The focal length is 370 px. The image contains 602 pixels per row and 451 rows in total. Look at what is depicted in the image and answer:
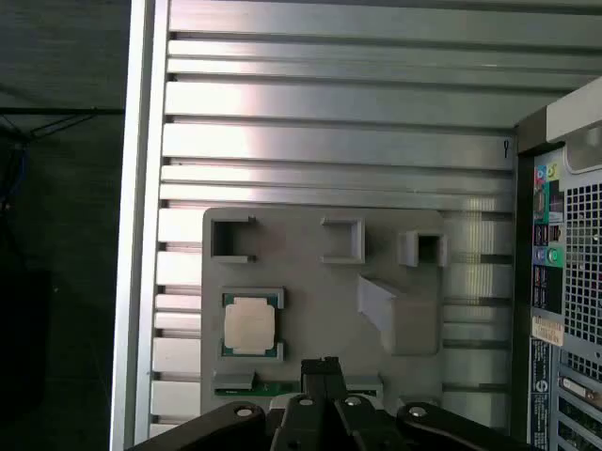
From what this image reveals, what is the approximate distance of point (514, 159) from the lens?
0.337m

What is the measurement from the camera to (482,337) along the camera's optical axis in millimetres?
342

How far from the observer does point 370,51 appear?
0.349 meters

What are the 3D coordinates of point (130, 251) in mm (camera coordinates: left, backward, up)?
(156, -343, -20)

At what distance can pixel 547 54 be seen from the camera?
13.68 inches

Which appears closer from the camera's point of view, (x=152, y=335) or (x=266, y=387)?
(x=266, y=387)

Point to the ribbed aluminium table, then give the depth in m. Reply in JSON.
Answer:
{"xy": [328, 140], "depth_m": 0.346}

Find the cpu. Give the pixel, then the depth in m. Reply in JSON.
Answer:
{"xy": [250, 326], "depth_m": 0.320}

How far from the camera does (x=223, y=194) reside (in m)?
0.346

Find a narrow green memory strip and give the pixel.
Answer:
(273, 388)

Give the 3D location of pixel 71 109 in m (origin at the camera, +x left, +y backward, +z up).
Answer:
(0.646, -1.046, 0.340)

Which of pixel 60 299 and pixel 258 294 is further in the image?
pixel 60 299

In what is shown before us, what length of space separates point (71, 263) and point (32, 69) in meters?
0.662

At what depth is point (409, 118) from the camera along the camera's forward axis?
0.347 metres

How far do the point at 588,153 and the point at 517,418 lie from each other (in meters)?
0.231

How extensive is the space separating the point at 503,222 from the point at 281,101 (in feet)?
0.769

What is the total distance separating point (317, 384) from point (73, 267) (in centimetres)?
128.0

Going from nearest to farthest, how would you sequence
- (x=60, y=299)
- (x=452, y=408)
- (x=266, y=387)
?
(x=266, y=387), (x=452, y=408), (x=60, y=299)

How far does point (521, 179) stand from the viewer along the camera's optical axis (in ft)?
1.073

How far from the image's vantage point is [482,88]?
1.146ft
